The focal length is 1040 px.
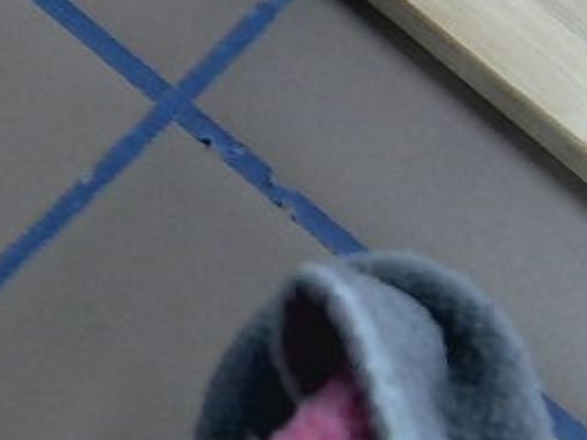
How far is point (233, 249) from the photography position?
38.5 centimetres

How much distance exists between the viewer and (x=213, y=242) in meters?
0.385

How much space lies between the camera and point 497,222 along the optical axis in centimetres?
40.1

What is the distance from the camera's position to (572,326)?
390 mm

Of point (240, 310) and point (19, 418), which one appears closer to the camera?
point (19, 418)

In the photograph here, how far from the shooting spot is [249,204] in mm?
392

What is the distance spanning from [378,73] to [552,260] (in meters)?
0.097

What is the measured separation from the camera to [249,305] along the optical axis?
37.8cm

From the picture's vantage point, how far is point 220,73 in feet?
1.343

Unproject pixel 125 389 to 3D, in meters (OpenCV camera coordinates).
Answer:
(-0.059, 0.060, 0.362)

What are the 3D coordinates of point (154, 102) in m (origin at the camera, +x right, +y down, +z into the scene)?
(-0.053, -0.045, 0.402)

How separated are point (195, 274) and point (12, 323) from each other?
0.069 metres

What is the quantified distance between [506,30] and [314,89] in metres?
0.075

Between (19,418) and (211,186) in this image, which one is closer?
(19,418)

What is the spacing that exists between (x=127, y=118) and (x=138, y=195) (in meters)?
0.032

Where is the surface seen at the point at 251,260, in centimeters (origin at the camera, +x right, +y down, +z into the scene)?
(-1.5, 1.5, 38.4)

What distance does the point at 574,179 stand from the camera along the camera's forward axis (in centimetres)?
41.1

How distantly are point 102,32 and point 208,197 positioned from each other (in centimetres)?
8.1

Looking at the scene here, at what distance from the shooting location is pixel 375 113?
41.1cm
